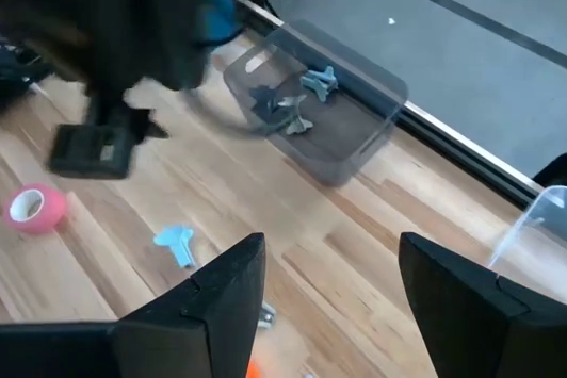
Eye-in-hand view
width of the tape roll @ (34, 212) in scene (cm):
6.5
3D distance between the tape roll @ (34, 212) and the grey bin @ (333, 149) (cm):
39.8
depth at the tape roll @ (34, 212) (cm):
44.7
